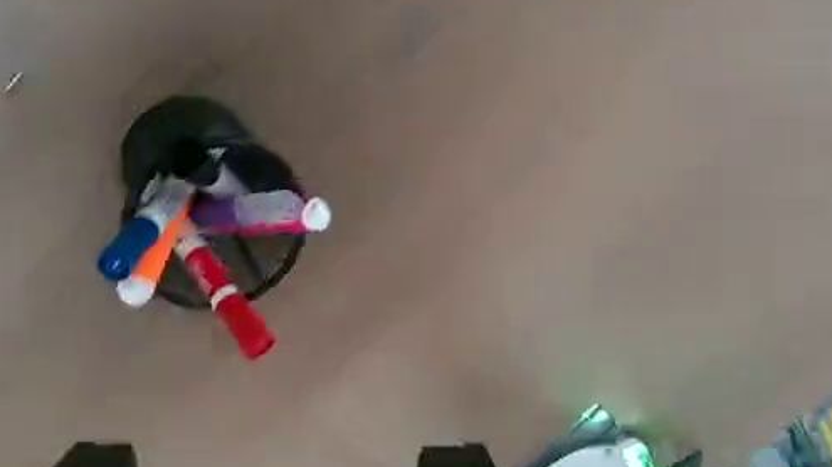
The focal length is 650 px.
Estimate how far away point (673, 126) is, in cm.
49.8
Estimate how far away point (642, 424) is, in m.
0.660
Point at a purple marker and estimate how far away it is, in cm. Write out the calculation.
Position in the image: (273, 212)
Edges: (259, 193), (261, 235)
Size in pixels = √((261 - 259)² + (235 - 193)²) = 42 px
Real size ≈ 2.0 cm
Distance = focal length · real size / size in pixels = 650 · 2.0 / 42 = 31.0 cm
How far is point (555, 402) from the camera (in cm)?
59.9
